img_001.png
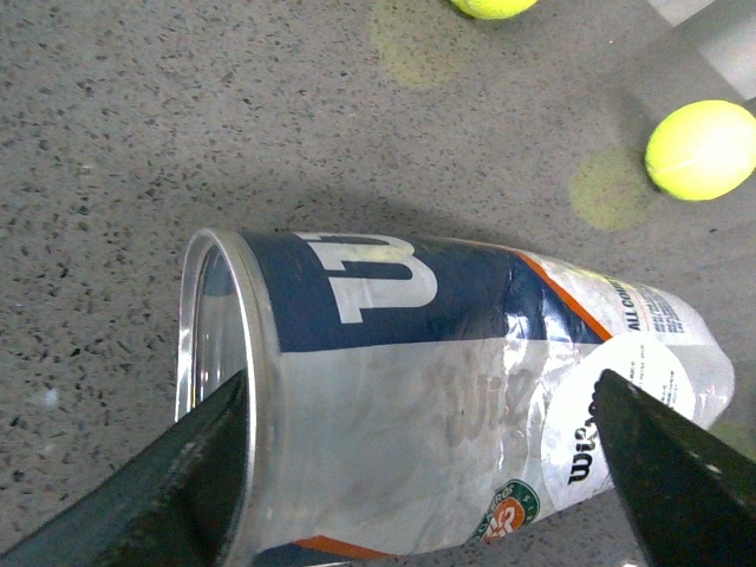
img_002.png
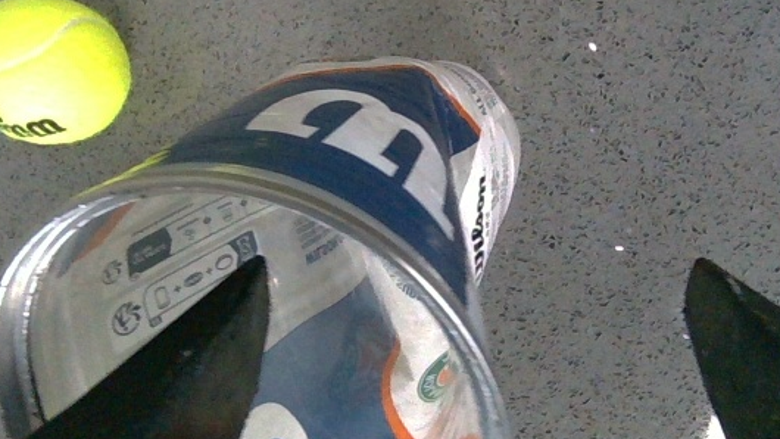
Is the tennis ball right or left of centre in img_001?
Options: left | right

right

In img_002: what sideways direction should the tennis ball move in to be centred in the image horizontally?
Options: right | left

right

